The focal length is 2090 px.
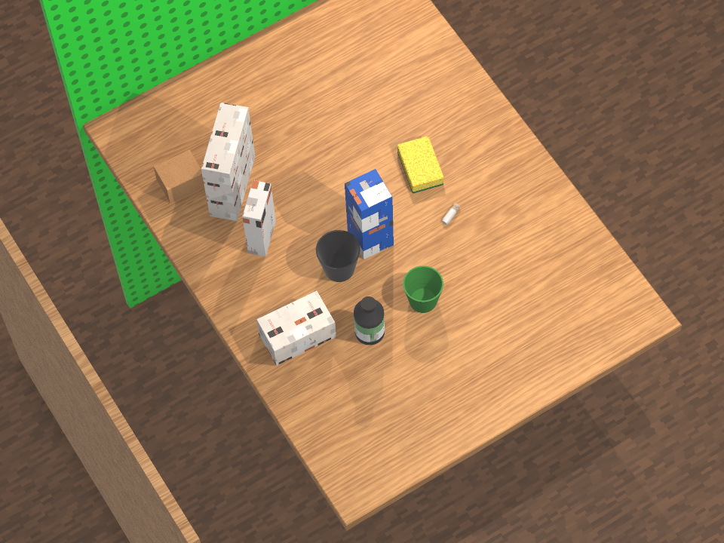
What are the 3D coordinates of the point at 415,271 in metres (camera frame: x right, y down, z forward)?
(0.105, -0.001, 4.142)

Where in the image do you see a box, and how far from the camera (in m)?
[369, 213], 4.072 m

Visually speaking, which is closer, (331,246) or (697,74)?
(331,246)

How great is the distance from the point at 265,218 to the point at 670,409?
134.2 cm

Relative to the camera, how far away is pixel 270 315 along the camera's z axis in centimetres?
410.3

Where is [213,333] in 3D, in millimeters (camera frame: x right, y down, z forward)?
(-363, 153, 5136)

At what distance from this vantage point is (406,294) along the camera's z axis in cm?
413.0

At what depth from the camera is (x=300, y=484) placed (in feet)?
16.25

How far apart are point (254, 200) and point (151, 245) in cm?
91.0

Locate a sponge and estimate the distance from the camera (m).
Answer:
[420, 164], 4.290 m

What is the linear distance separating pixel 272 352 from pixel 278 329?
0.154 ft

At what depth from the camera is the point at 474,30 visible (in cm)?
551.3

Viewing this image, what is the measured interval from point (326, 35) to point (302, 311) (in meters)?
0.69

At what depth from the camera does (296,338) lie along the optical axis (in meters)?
4.08

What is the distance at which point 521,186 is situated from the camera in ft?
14.10

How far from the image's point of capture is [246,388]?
5.07m

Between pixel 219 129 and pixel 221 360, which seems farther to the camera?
pixel 221 360

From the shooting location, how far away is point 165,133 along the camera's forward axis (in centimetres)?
437.7
